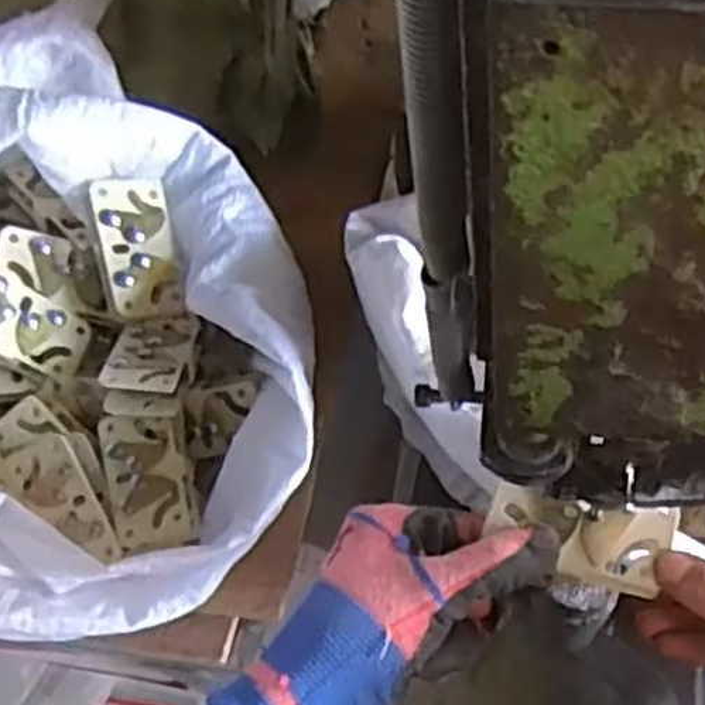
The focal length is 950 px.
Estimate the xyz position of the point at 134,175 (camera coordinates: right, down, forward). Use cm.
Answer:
(-12.3, -9.9, 60.7)

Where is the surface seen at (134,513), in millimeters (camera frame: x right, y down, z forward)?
(-119, 93, 549)

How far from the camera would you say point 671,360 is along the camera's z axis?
0.579 feet

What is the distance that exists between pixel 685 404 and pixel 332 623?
0.20 m

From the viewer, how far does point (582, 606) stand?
0.45m

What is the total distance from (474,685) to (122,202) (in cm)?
90.5

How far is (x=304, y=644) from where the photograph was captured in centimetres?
35.0

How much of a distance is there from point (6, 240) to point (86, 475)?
144mm

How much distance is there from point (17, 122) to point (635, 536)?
0.39 metres

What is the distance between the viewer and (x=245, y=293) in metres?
0.56

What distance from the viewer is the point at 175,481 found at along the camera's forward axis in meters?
0.55

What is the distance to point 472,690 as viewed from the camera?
126.0 cm

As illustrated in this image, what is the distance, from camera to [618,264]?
0.502 feet

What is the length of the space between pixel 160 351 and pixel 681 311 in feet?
1.47

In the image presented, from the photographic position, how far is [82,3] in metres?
0.68

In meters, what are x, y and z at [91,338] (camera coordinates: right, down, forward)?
(-0.155, -0.004, 0.618)

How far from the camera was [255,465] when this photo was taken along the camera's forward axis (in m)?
0.54
